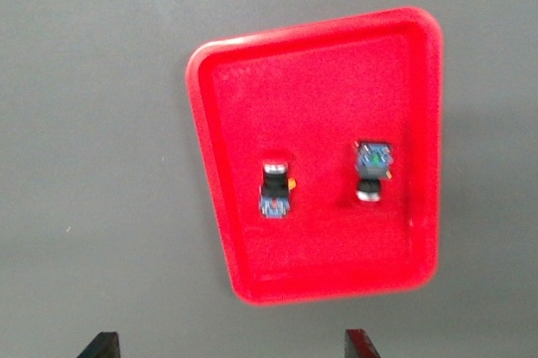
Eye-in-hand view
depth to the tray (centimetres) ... 43.8
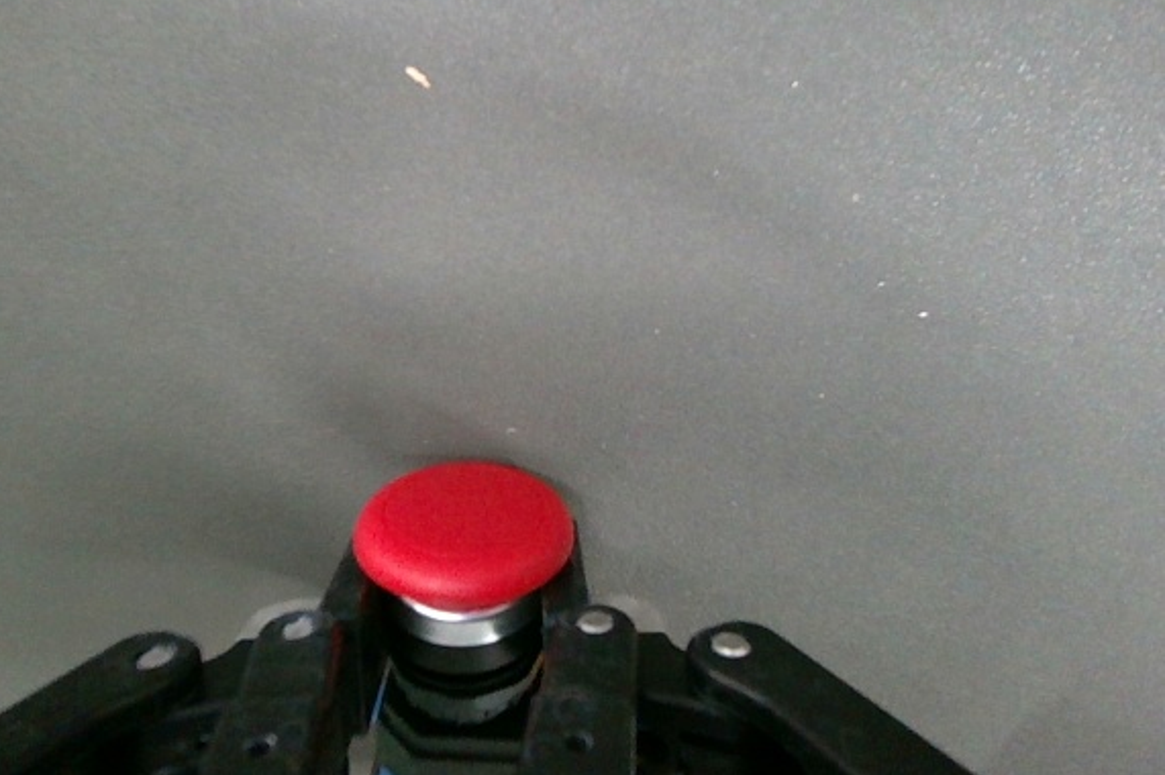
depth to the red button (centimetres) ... 13.1
